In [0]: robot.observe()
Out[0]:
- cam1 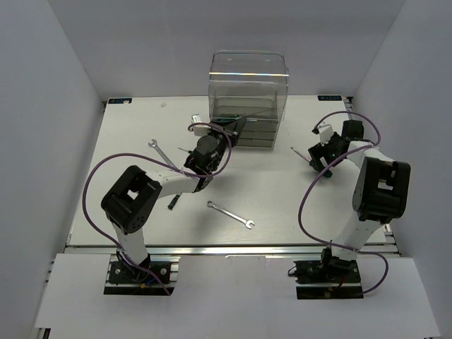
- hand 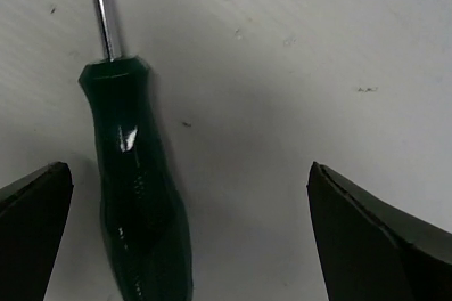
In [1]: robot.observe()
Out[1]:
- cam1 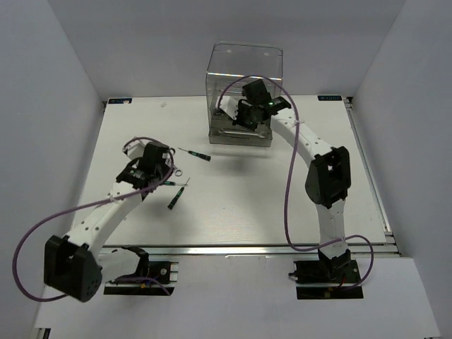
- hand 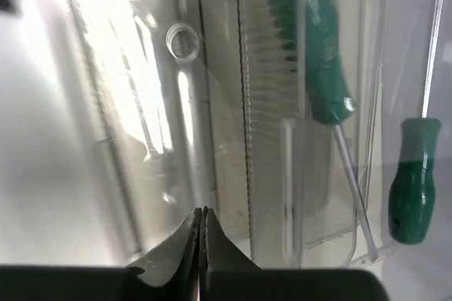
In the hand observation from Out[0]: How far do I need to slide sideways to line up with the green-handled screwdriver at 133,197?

left: 0.7 in

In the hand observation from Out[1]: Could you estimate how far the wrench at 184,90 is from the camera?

10.7 in

